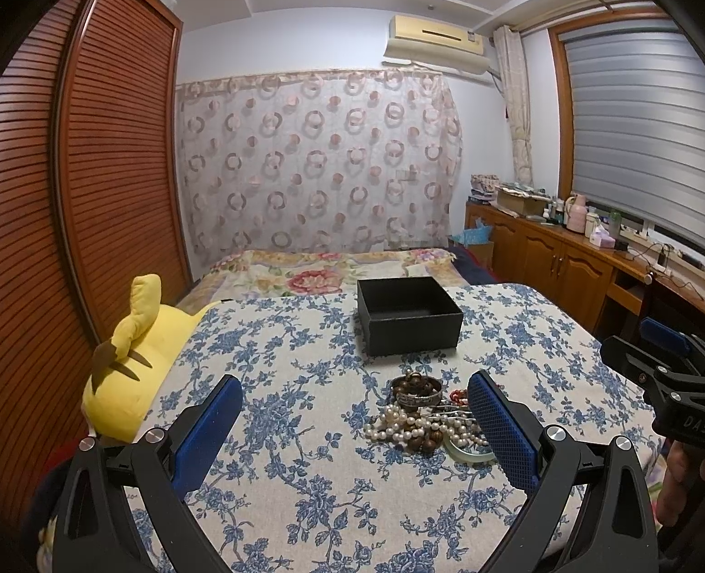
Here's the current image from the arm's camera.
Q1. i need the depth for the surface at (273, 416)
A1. approx. 26.7 cm

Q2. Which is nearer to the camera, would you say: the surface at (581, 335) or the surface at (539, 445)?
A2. the surface at (539, 445)

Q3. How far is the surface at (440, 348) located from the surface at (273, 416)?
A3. approx. 23.4 cm

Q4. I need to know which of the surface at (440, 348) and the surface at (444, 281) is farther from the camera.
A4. the surface at (444, 281)

